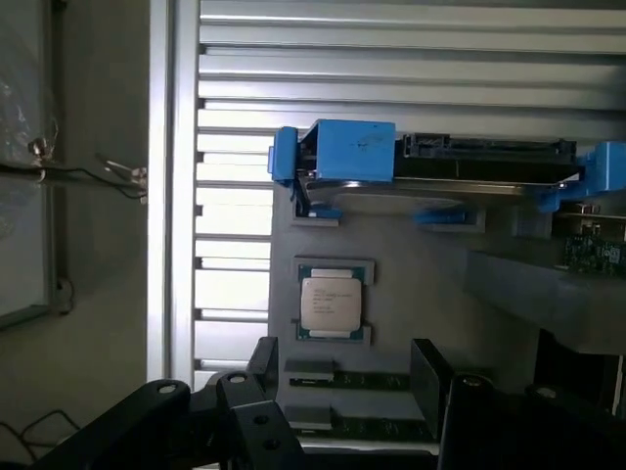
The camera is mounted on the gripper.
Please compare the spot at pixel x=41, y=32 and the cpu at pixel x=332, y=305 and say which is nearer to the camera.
The cpu at pixel x=332, y=305 is nearer the lens.
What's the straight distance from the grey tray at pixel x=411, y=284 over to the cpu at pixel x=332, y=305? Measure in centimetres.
Estimated: 6.1 centimetres.
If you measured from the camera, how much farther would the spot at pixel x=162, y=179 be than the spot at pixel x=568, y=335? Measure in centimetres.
by 13.8 centimetres
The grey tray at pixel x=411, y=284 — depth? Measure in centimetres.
Estimated at 28.3 centimetres.
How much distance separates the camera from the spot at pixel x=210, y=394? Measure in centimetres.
Somewhere near 10.3 centimetres.
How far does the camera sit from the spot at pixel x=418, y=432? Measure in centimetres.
About 27.8 centimetres.
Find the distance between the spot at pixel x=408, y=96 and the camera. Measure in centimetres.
Roughly 28.5 centimetres from the viewpoint.
